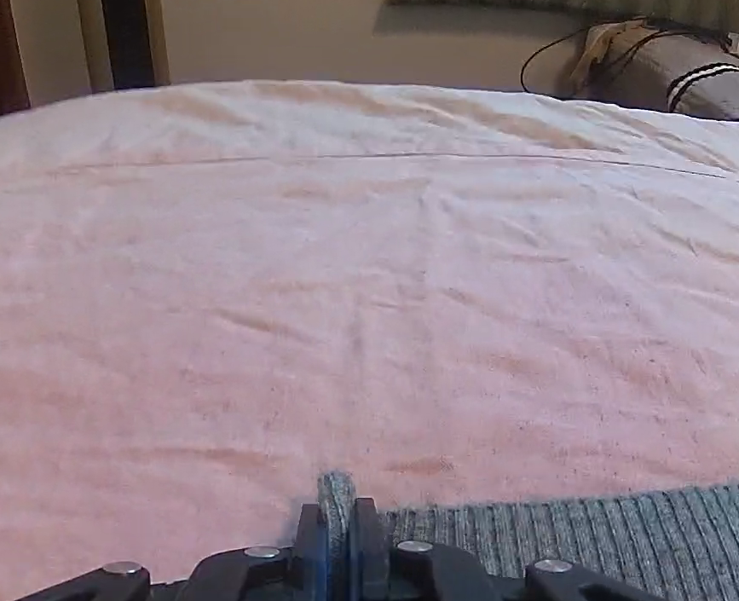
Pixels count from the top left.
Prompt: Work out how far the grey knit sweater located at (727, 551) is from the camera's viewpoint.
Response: Approximately 13.9 cm.

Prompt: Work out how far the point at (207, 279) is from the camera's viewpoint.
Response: Approximately 25.0 cm.

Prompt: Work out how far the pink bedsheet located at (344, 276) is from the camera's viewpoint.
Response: Approximately 25.3 cm.

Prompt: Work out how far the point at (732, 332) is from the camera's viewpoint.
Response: Approximately 23.1 cm.

